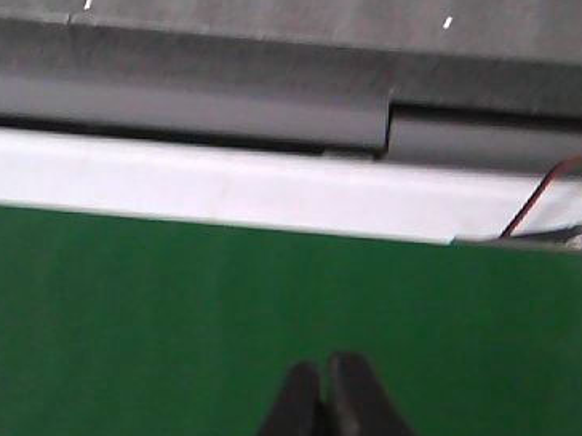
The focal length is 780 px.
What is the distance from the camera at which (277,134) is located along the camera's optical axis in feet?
1.786

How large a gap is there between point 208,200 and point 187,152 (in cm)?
5.6

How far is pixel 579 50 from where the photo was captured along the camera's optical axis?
0.478 metres

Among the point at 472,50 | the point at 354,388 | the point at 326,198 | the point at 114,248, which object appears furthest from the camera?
the point at 326,198

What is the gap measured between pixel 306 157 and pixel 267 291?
0.208 m

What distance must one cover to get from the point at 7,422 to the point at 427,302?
177 millimetres

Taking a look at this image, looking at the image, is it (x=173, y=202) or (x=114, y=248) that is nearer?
(x=114, y=248)

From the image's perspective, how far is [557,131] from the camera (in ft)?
1.650

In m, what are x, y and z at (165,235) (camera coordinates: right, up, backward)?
(-0.061, -0.009, -0.385)

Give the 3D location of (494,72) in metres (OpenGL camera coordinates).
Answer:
(0.126, 0.090, -0.478)

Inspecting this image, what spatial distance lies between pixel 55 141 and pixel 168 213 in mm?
124

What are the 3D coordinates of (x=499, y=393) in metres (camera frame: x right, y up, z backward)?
(0.082, -0.069, -0.304)

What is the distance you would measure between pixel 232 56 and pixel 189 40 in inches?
1.14

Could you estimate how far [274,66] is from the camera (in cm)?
50.2

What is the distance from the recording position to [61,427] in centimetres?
30.3

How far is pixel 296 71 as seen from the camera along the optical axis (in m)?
0.501

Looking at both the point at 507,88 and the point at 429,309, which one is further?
the point at 507,88

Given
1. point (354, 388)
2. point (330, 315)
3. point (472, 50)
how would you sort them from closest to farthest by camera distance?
point (354, 388), point (330, 315), point (472, 50)

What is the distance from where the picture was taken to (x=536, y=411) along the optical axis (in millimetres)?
297

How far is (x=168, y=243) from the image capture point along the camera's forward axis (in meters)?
0.381

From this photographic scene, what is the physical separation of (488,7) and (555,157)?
114mm

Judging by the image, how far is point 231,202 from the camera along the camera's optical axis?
0.515 m
